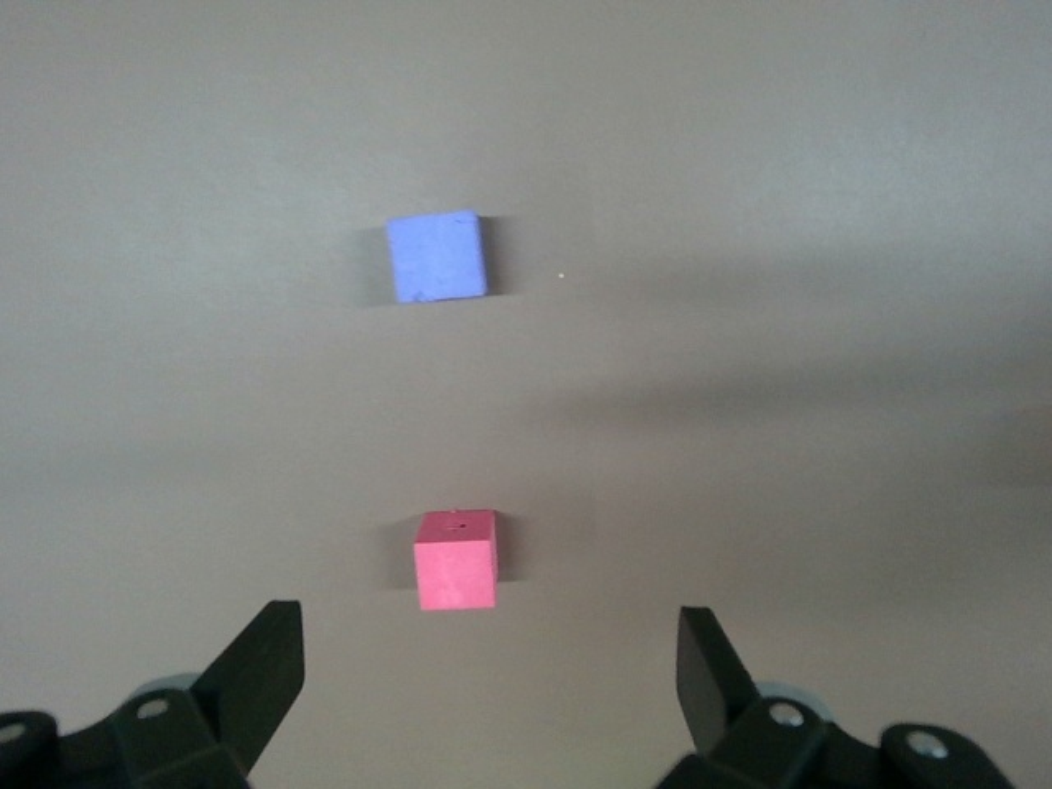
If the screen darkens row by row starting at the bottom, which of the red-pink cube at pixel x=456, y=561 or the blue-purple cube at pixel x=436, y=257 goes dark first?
the red-pink cube
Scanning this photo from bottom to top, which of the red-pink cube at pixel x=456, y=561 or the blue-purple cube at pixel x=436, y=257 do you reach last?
the blue-purple cube
